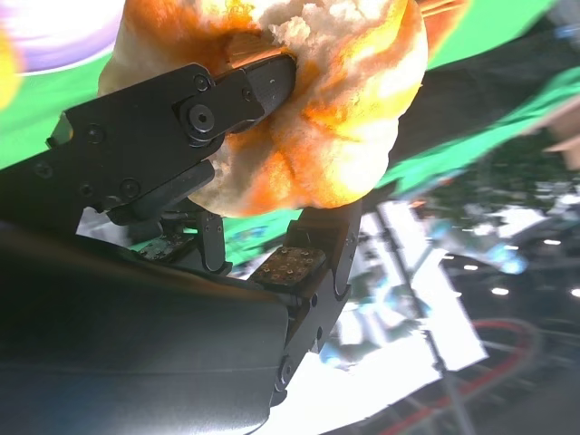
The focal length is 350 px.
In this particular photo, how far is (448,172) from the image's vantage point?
1599mm

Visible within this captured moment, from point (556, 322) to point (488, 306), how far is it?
2.389ft

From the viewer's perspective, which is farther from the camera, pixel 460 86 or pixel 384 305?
pixel 384 305

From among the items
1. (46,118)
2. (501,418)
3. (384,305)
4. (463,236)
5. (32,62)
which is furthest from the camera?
(501,418)

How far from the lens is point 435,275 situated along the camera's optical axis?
6.440 feet

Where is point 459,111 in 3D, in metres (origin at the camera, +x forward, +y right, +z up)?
(0.954, 0.448, 0.288)

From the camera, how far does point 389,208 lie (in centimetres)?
200.1

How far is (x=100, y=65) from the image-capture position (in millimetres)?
314

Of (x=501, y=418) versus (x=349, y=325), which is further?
(x=501, y=418)

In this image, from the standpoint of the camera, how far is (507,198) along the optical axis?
3.826 metres

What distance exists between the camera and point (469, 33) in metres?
0.585

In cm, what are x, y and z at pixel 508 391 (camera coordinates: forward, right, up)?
(362.5, 223.0, -181.8)

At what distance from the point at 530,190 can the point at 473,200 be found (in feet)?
10.550

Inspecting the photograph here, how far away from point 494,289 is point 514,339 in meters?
0.636

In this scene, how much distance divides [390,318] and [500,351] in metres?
3.499

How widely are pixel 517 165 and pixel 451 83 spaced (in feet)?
11.013

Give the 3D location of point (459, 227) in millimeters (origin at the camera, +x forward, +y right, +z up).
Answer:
(1454, 681, -47)

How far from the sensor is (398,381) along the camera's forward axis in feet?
6.221

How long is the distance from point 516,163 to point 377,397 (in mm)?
3043

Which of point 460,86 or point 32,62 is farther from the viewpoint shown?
point 460,86

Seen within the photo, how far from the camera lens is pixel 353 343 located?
168.9 centimetres

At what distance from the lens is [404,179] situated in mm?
1234

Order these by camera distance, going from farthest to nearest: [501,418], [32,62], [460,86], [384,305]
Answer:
[501,418] → [384,305] → [460,86] → [32,62]
